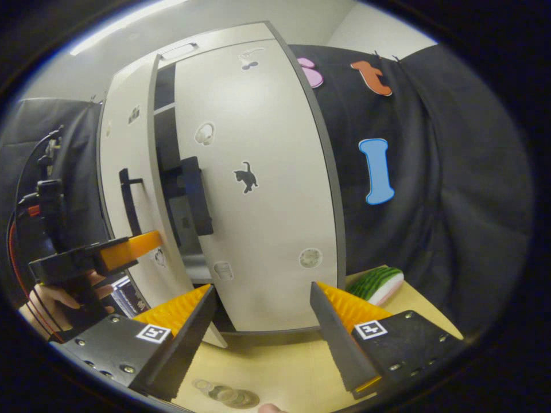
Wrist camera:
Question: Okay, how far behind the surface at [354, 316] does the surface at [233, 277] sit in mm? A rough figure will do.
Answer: Around 251 mm.

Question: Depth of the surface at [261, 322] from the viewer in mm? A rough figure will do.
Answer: Around 363 mm.

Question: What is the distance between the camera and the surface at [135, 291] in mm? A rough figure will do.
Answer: Around 449 mm.

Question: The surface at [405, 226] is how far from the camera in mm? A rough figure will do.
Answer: Around 714 mm.

